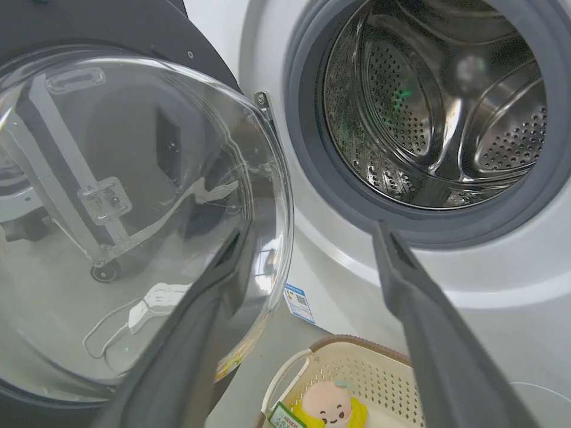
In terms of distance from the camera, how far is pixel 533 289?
0.305m

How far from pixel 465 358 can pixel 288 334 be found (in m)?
0.715

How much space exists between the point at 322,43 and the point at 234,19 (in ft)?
0.450

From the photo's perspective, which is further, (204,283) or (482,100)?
(482,100)

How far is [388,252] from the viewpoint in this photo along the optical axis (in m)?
0.090

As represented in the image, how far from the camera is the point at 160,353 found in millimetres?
63

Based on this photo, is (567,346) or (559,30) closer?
(559,30)

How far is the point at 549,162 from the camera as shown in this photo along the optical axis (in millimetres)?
246

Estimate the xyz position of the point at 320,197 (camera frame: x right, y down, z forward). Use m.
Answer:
(0.058, -0.028, 0.482)

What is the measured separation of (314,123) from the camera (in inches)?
17.52

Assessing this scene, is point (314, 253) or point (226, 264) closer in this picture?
point (226, 264)

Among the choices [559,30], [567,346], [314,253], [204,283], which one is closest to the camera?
[204,283]

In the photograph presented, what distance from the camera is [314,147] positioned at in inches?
17.82

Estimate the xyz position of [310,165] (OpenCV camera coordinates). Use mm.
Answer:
(38, -77, 458)

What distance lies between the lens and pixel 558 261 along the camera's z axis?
28.0 centimetres

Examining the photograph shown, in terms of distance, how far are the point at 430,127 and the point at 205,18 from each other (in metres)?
0.515

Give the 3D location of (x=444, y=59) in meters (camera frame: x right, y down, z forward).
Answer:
(0.322, -0.317, 0.563)

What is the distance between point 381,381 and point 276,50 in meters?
0.549

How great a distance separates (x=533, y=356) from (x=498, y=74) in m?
0.490

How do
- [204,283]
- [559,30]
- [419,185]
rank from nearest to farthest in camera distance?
[204,283] → [559,30] → [419,185]

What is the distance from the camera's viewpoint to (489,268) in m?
0.337

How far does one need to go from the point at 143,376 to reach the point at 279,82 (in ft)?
1.398

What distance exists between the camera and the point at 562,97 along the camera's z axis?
0.714 feet
